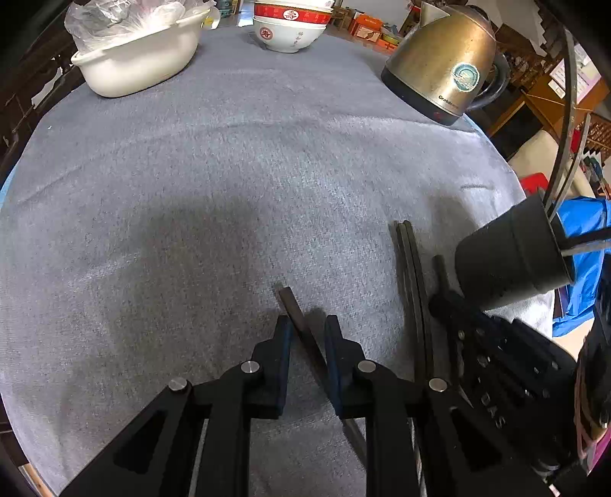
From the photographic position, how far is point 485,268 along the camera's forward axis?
14.6cm

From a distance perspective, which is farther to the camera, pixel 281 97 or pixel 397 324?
pixel 281 97

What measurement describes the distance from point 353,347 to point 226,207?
0.372 ft

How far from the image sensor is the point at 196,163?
0.492 ft

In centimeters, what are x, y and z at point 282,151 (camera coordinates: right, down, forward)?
(-1.8, -8.8, 17.1)

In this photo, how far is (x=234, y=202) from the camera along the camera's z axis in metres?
0.15

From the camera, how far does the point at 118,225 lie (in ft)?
0.40

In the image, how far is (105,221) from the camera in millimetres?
119

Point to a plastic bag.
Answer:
(121, 24)

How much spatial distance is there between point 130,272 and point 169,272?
0.03m

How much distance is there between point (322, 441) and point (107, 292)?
0.517 feet

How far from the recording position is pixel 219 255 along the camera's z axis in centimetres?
13.3

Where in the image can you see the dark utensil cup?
[512,257]

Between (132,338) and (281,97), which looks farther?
(281,97)

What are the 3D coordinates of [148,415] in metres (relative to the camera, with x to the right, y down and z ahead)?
(-0.048, 0.047, 0.049)

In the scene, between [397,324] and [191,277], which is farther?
[397,324]

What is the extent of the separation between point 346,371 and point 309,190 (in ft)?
0.41

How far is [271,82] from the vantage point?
209 millimetres

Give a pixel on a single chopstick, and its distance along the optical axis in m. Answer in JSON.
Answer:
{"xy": [291, 306], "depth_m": 0.133}

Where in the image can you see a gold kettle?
[446, 65]

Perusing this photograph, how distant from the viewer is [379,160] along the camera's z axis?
0.646 ft
